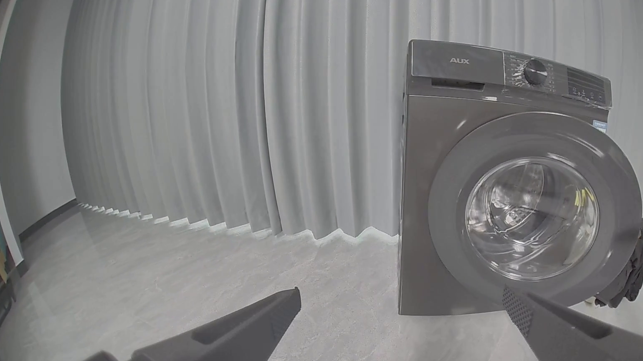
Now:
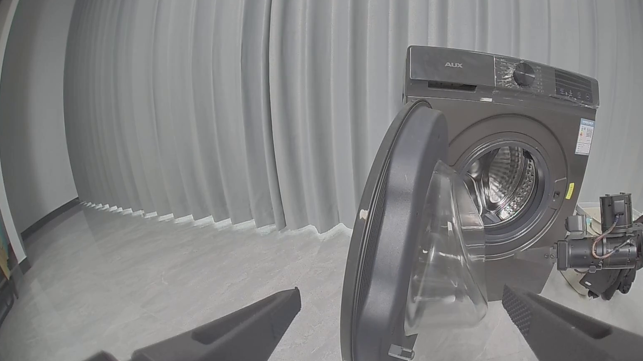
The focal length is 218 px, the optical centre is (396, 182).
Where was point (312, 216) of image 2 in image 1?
[309, 220]
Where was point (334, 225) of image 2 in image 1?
[331, 231]
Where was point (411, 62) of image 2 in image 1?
[413, 58]
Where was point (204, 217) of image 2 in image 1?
[199, 220]
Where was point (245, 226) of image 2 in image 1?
[240, 231]
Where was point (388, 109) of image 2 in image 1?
[388, 110]
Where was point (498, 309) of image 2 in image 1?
[502, 319]
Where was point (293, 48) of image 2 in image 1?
[289, 46]
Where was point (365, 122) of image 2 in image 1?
[364, 123]
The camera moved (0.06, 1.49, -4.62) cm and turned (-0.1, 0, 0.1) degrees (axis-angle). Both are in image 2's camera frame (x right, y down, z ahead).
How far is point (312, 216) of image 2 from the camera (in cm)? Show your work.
Same point in image 1: (309, 220)
Lens distortion: small
With the camera's turn undone = (309, 220) rotated by (0.1, 0, -0.1) degrees = (309, 220)
Parallax in y = 220 − 216 = 4 px, too small to triangulate
Depth ≈ 117.5 cm
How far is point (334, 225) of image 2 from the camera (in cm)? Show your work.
Same point in image 1: (331, 231)
Lens distortion: small
With the camera's turn undone = (331, 231) rotated by (0.1, 0, -0.1) degrees = (331, 231)
Parallax in y = 231 − 225 = 6 px, too small to triangulate
Depth ≈ 122.2 cm
